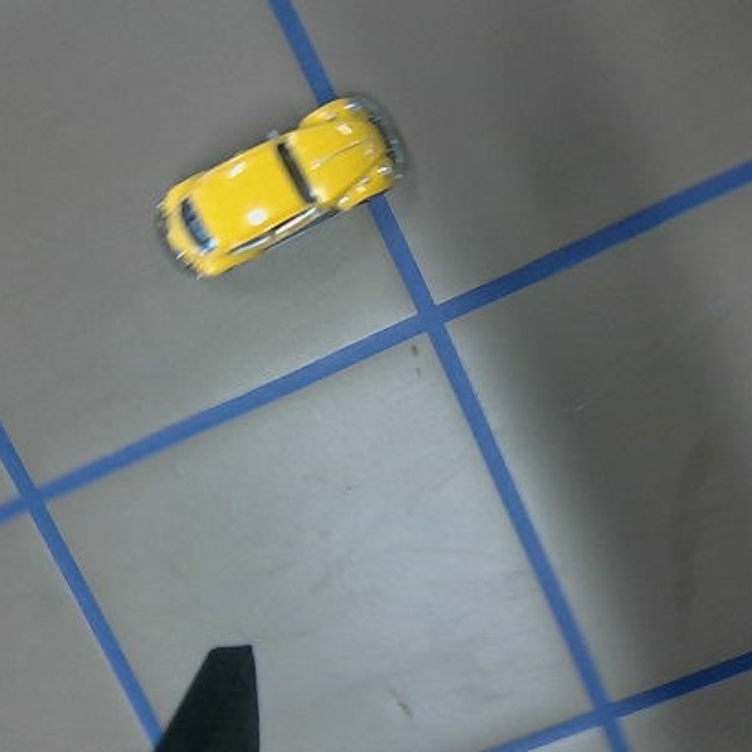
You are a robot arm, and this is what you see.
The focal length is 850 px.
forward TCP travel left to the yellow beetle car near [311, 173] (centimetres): 25
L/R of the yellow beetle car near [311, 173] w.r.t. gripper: left
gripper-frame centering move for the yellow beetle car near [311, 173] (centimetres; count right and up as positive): -8, 12
